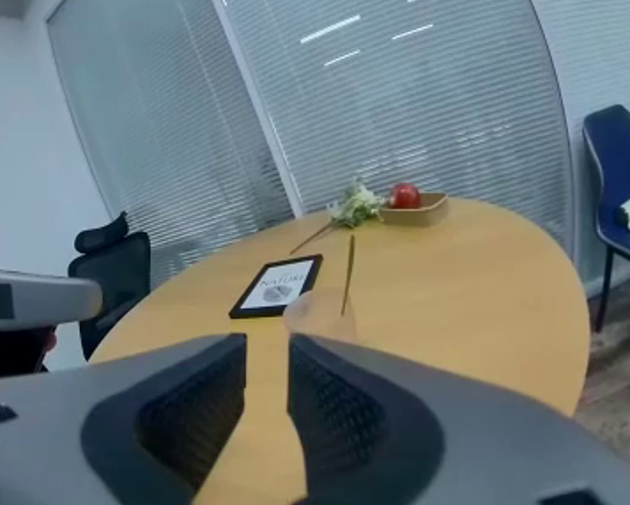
How far away from the viewer does point (x=307, y=231) sit?
=> 84.2 centimetres
How far away from the viewer does point (x=73, y=36) sit?
=> 76.7 centimetres
How far away from the viewer does point (x=82, y=302) sit?
=> 12.3 centimetres
How far away from the viewer does point (x=142, y=208) sit?
=> 118.3 centimetres
